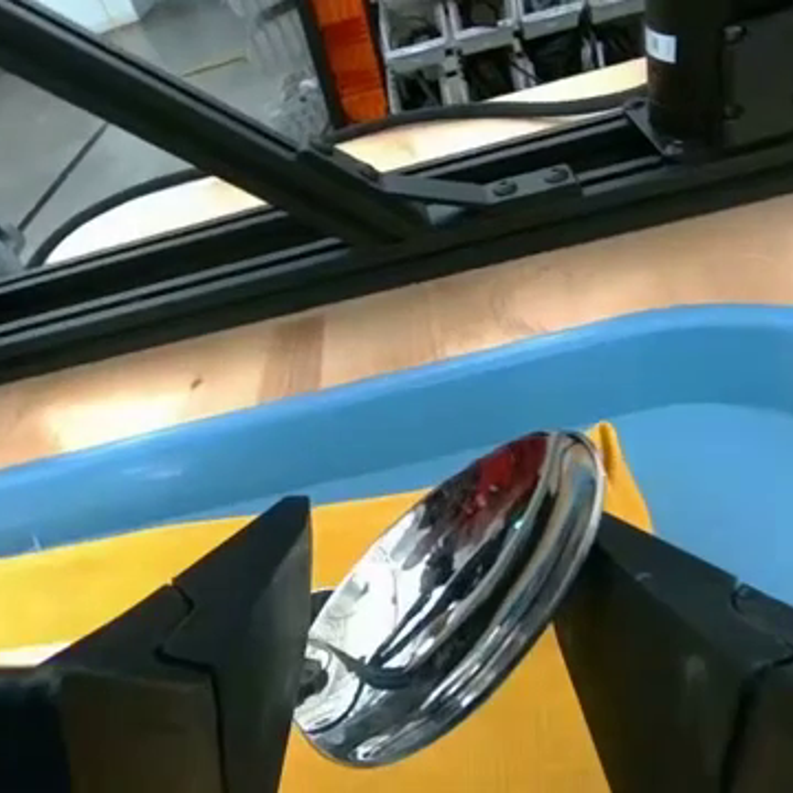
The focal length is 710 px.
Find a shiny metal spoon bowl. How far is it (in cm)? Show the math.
Position in the image: (452, 578)
Opposite edges: (315, 748), (589, 443)
Apparent size = √((589 - 315)² + (748 - 443)²) = 410 px
Physical size ≈ 5.2 cm
Distance from the camera = focal length · physical size / apparent size = 710 · 5.2 / 410 = 9.0 cm
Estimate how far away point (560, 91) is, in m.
0.412
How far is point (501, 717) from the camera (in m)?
0.142
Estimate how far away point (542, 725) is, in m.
0.139
